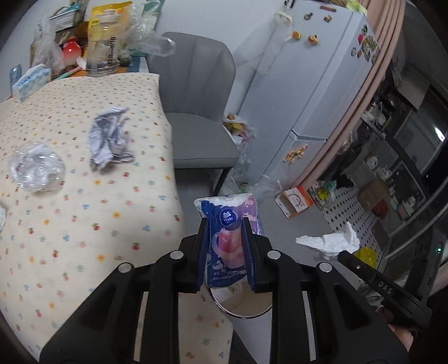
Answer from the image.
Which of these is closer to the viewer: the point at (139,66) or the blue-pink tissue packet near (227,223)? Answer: The blue-pink tissue packet near (227,223)
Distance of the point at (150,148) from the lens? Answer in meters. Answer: 0.224 m
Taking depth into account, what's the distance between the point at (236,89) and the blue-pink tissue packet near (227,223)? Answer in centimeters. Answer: 119.9 cm
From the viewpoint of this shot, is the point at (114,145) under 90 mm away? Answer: No
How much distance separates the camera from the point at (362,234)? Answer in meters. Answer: 1.437 m
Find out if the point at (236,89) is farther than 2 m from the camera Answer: No
